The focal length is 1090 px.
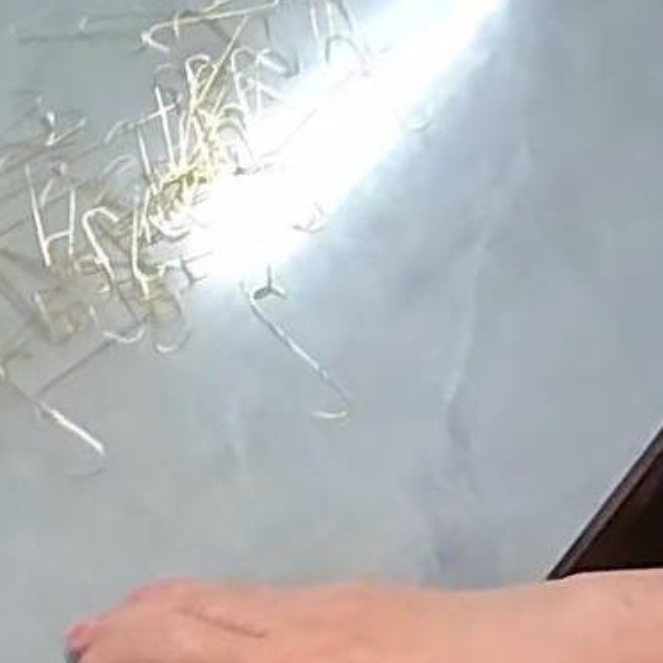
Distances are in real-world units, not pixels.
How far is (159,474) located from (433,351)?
11.3 centimetres

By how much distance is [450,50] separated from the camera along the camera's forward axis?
0.480 meters

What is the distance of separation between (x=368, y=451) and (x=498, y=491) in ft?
0.160

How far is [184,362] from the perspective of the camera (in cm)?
41.7

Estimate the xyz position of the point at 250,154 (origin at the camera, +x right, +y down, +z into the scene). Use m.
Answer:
(-0.035, -0.075, 0.458)

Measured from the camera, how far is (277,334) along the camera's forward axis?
0.421 m

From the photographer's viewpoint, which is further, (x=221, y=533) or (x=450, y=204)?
(x=450, y=204)

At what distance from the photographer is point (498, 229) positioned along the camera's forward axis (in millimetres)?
445

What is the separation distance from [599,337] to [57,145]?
9.41 inches

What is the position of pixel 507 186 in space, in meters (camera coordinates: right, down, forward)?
(0.073, -0.061, 0.456)

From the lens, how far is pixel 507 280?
0.433 meters

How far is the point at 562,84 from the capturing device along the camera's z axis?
18.81 inches

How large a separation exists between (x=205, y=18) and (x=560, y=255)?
7.62 inches

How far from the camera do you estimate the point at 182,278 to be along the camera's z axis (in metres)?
0.432

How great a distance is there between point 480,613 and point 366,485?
0.260 ft

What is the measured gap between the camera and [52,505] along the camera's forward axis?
39.6 centimetres

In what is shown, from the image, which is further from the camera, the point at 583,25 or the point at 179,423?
the point at 583,25

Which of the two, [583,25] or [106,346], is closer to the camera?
[106,346]

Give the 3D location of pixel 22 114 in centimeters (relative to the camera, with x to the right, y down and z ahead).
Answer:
(-13.6, -9.5, 47.1)

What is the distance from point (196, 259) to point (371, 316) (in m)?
0.074

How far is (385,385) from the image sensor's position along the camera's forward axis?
41.2 centimetres
